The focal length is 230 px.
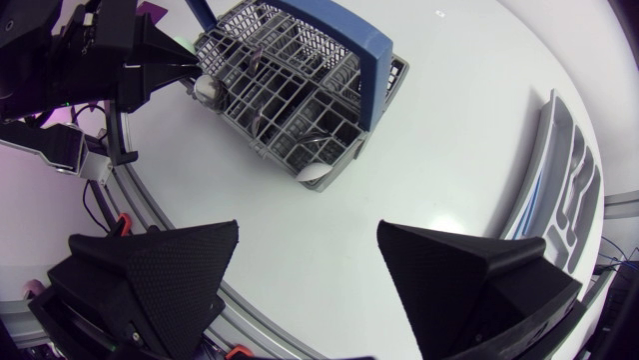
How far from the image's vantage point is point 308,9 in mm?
94

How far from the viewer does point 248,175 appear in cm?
30.7

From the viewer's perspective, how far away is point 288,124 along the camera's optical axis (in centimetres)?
18.2

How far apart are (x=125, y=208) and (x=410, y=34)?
57.3cm

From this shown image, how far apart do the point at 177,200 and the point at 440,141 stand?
408 mm

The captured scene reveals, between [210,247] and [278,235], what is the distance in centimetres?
22.2

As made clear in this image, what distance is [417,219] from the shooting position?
272mm

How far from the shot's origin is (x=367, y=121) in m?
0.162

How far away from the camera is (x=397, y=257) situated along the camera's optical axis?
0.082m

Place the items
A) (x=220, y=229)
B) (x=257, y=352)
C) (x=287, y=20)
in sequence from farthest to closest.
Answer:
1. (x=257, y=352)
2. (x=287, y=20)
3. (x=220, y=229)

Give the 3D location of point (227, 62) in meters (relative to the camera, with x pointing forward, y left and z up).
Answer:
(0.203, 0.085, 0.108)

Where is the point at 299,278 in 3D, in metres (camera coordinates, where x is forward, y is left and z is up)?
(0.276, 0.015, -0.146)

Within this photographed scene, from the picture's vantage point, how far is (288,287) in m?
0.275

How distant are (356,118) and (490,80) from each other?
1.086ft

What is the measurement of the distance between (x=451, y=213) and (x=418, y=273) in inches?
10.17

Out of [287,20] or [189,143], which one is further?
[189,143]

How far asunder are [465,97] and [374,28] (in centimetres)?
30.0

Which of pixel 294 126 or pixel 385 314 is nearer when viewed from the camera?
pixel 294 126

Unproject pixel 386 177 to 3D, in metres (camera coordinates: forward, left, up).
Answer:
(0.286, -0.100, -0.012)

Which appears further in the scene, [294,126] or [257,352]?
[257,352]

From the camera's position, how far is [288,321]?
0.267m

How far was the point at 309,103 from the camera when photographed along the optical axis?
0.610ft

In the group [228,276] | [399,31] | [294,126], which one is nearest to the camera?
[294,126]
